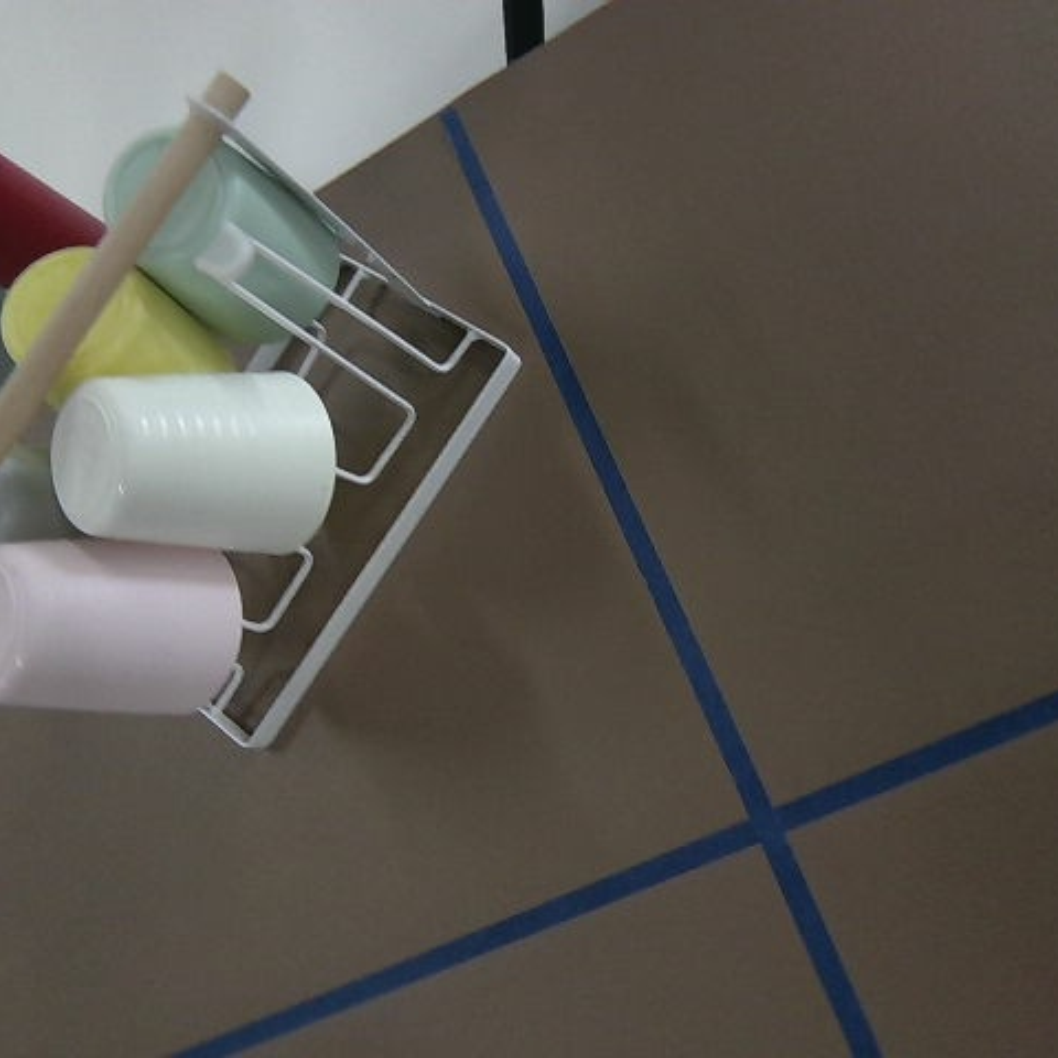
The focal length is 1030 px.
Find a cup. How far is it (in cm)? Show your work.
Pixel: (208, 461)
Edge pixels: (51, 463), (333, 463)
Size in pixels = 333 − 51 = 282 px
True size ≈ 10.0 cm
Distance = focal length × true size ÷ size in pixels = 1030 × 10.0 ÷ 282 = 36.5 cm
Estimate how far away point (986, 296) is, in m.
0.413
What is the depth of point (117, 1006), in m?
0.485
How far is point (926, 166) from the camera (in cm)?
43.5
